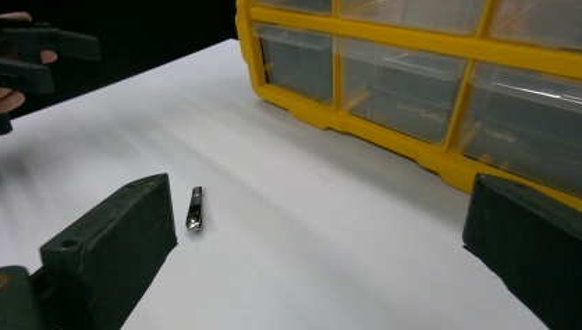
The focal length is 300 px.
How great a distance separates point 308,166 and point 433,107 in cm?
12.3

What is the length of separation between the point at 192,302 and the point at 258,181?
122 mm

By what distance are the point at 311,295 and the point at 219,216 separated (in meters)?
0.107

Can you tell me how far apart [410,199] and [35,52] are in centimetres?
39.3

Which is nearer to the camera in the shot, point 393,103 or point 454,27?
point 454,27

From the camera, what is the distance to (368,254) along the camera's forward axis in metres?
0.219

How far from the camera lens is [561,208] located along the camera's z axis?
6.9 centimetres

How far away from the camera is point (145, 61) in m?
1.354

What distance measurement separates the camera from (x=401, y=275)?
0.203 meters

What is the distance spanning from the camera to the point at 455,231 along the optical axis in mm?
225

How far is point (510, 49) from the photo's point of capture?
0.615 ft

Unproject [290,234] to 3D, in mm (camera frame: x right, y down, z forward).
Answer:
(0, 55, 240)

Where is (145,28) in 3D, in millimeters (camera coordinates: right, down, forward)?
(-633, -594, 1305)

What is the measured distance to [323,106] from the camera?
34.2cm

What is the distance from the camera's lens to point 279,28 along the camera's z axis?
1.065ft

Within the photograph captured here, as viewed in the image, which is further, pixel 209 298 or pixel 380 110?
pixel 380 110

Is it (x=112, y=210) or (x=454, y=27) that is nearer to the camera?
(x=112, y=210)

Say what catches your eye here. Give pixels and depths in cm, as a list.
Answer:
- clipper (194,208): 26.3 cm
